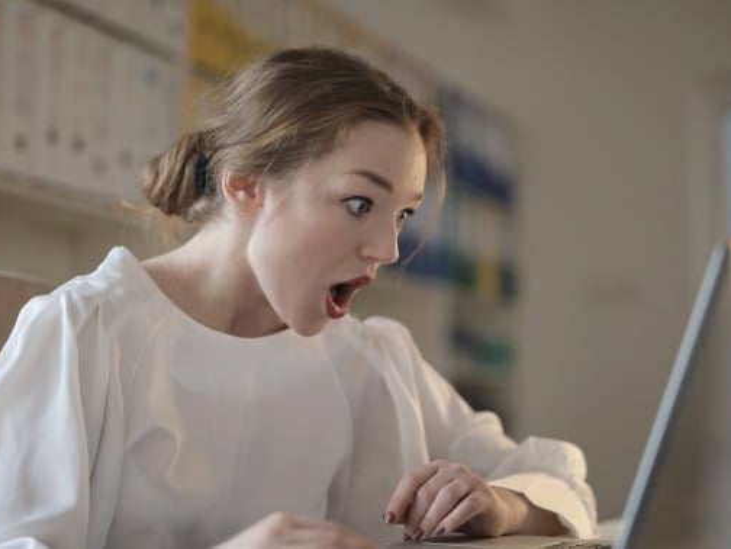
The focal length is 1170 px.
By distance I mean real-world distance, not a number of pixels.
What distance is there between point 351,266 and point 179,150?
0.27 m

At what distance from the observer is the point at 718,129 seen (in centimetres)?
513

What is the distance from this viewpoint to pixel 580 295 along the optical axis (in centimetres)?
529

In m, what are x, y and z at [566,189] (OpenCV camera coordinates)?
(0.93, -0.39, 5.37)

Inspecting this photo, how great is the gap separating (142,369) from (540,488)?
459 mm

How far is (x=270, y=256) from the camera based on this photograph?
1.25 m

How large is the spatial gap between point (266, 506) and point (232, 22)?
223 cm

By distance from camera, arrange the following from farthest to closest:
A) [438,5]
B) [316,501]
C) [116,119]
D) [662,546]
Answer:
[438,5]
[116,119]
[316,501]
[662,546]

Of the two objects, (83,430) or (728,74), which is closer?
(83,430)

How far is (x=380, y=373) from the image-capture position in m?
1.46

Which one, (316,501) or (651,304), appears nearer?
(316,501)

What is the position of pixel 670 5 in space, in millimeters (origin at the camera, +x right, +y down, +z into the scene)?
(1381, -1217, 5253)

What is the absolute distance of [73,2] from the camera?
8.89ft

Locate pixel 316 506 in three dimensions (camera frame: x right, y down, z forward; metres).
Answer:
(-0.06, 0.27, 1.36)

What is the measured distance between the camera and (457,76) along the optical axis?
17.2ft

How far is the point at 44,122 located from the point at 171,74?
47 centimetres

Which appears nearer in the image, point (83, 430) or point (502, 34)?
point (83, 430)

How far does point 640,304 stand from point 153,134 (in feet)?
9.43

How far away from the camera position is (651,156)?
5.22 meters

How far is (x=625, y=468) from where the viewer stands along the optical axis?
5.13 meters

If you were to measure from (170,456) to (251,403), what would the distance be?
13 centimetres

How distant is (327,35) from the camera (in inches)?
146

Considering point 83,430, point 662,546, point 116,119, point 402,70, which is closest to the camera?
point 662,546
